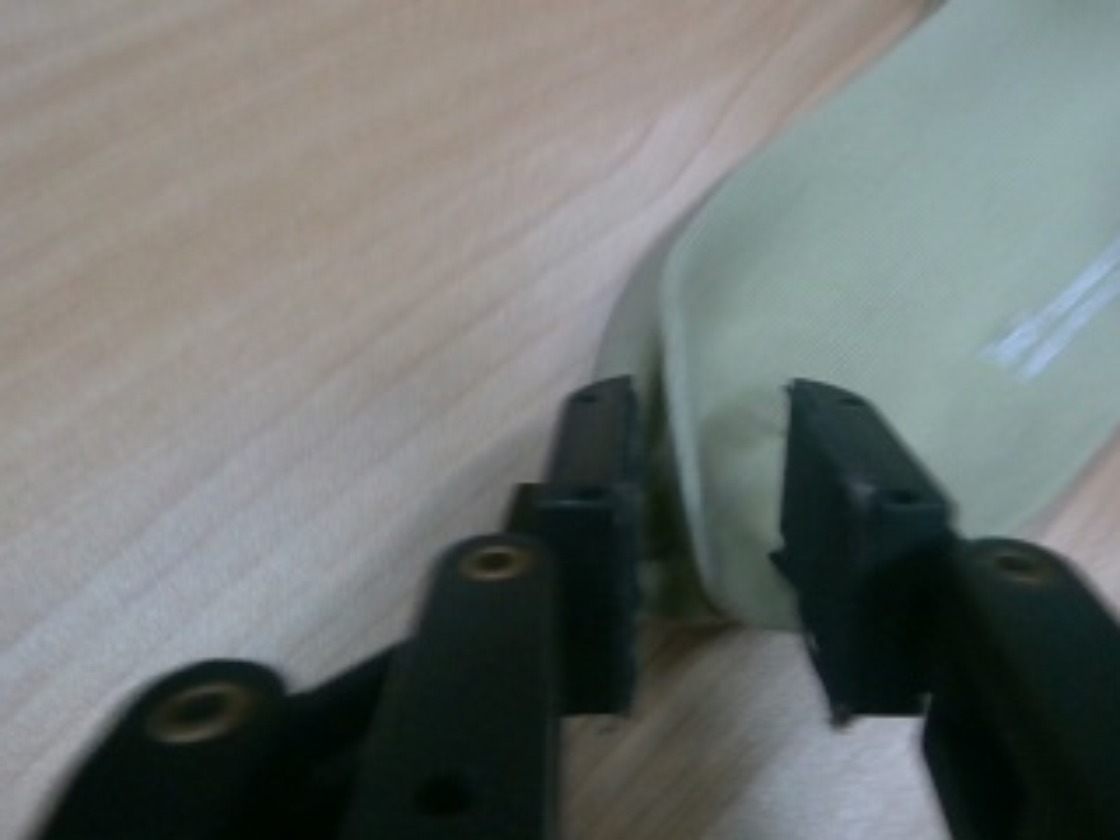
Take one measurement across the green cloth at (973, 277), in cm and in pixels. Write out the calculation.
Physical span: about 7.8 cm
Opposite edges: (812, 113), (1118, 425)
Span in the image = sqrt((1118 - 812)^2 + (425 - 113)^2) = 437 px
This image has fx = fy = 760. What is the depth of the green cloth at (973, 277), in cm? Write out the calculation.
Distance = focal length * physical span / span in the image = 760 * 7.8 / 437 = 13.6 cm
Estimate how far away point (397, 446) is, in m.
0.12
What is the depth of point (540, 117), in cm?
14.8
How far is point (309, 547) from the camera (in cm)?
11.5
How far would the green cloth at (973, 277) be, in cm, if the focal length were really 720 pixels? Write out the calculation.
Distance = focal length * physical span / span in the image = 720 * 7.8 / 437 = 12.9 cm
